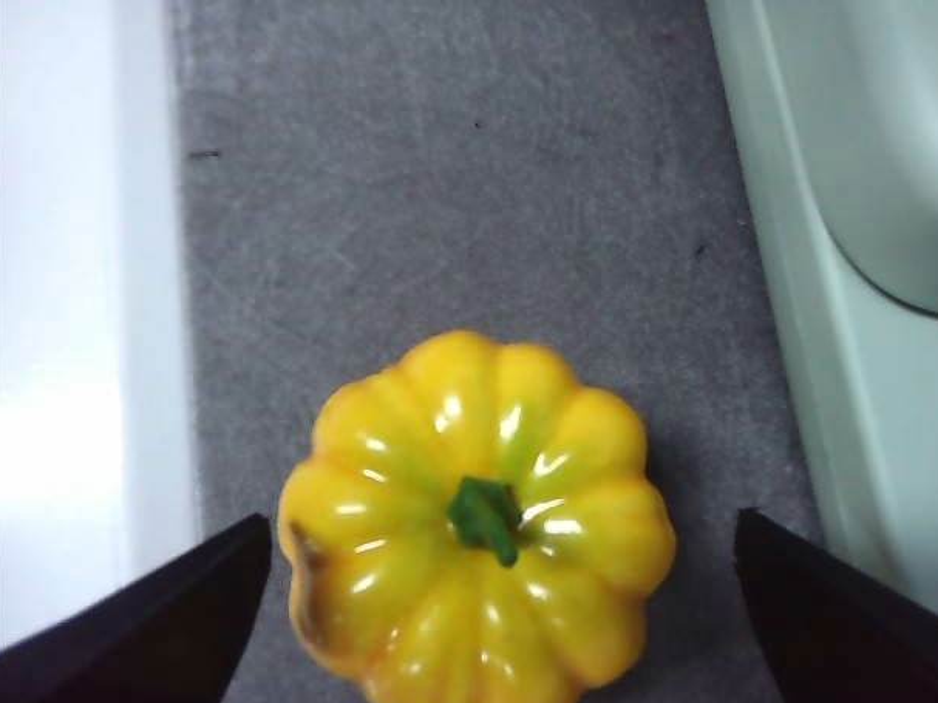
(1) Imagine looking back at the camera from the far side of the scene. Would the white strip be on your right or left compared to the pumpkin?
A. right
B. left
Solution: A
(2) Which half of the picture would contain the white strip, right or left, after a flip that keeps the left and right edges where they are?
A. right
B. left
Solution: B
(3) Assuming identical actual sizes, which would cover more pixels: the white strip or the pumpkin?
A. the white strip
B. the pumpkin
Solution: B
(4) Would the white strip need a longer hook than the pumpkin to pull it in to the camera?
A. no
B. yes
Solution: B
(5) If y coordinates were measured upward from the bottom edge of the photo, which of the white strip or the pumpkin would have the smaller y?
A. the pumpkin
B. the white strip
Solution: A
